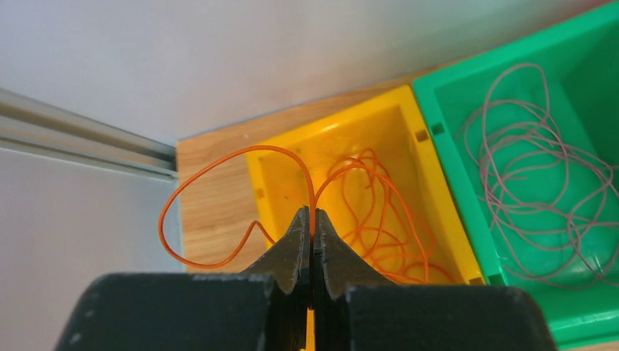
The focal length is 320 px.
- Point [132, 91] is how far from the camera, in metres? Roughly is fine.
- 0.24m
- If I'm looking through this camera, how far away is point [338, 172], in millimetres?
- 272mm
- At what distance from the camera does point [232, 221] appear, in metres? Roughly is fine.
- 0.31m
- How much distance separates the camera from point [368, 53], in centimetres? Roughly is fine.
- 24cm
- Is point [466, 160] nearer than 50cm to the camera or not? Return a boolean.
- true
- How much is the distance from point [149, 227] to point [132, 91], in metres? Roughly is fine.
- 0.15m
